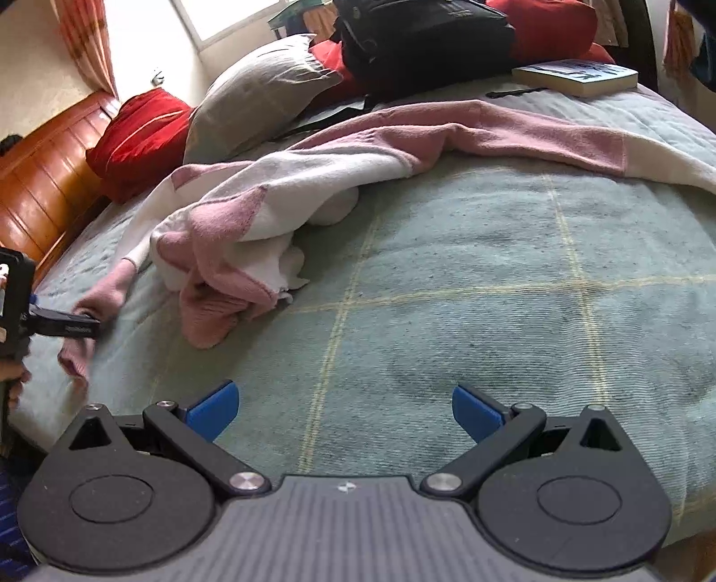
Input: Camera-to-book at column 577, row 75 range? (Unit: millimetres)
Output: 384 millimetres or so.
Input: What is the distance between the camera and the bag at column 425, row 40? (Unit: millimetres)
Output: It's 426 millimetres away.
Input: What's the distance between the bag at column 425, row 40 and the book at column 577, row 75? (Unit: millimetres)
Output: About 291 millimetres, straight-line.
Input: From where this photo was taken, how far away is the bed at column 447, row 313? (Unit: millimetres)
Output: 192 millimetres.
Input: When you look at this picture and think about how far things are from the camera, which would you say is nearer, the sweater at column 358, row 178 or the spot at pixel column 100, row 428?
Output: It's the spot at pixel column 100, row 428.
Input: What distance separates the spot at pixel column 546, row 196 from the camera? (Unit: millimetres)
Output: 229 millimetres from the camera.
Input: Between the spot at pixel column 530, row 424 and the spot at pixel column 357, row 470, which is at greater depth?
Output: It would be the spot at pixel column 357, row 470.
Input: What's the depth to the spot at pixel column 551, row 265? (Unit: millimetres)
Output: The camera is 186 millimetres from the spot at pixel column 551, row 265.
